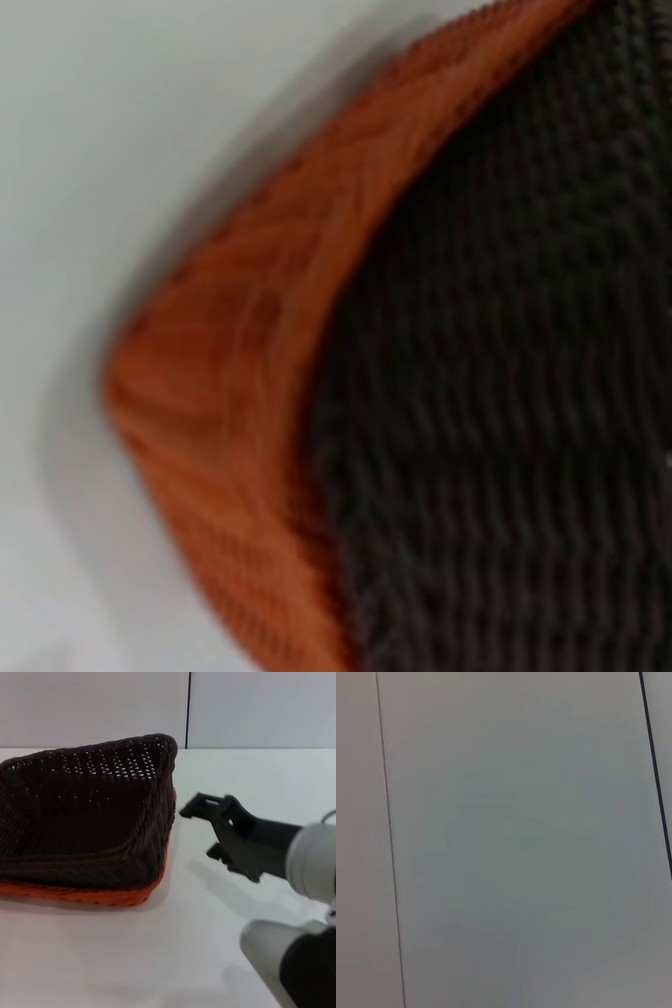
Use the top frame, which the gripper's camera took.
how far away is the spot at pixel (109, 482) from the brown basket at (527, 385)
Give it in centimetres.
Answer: 16.7 centimeters.
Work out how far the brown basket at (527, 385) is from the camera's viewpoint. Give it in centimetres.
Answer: 22.2 centimeters.
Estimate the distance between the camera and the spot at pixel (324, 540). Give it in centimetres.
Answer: 26.0 centimeters.
